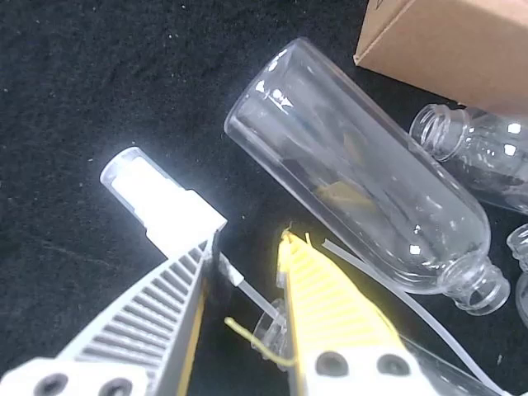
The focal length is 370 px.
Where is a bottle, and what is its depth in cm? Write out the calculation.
Position in the image: (303, 120)
Endpoints: (257, 76), (501, 304)
Apparent size = √((501 - 257)² + (304 - 76)²) = 334 px
Actual size ≈ 11.0 cm
Distance = focal length × actual size / apparent size = 370 × 11.0 / 334 = 12.2 cm
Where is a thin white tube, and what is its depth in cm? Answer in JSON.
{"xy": [421, 311], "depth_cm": 14.8}
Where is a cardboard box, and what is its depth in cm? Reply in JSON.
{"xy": [460, 49], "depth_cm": 12.5}
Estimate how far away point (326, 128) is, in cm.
12.3
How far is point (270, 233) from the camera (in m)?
0.147
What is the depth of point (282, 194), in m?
0.150
